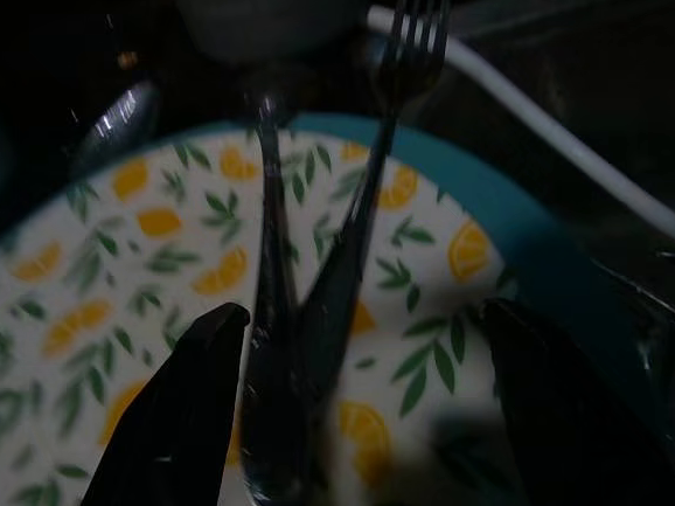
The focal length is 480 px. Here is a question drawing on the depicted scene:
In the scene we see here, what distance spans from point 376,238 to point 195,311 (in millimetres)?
61

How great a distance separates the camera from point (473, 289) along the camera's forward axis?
0.427ft

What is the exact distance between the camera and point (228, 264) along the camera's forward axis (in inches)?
6.14

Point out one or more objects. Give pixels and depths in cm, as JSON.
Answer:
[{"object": "fork", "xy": [383, 151], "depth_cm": 16.5}, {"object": "spoon", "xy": [269, 327], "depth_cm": 12.7}]

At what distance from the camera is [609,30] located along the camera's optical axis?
28.2cm

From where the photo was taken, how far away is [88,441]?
0.420 ft

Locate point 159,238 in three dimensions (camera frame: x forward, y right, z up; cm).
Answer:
(16.9, -6.5, 0.5)

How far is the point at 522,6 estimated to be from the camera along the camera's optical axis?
0.279 metres

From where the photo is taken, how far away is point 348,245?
0.147 m

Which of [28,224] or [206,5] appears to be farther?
[206,5]

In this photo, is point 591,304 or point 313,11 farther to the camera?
point 313,11

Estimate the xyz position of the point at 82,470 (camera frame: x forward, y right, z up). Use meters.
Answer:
(0.123, -0.068, -0.058)

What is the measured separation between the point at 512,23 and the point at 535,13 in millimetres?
14

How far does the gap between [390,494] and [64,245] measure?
0.474ft

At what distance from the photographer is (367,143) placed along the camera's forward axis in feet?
0.553

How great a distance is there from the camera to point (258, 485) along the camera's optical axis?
0.109m

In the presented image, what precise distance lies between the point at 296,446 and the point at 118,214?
0.384ft
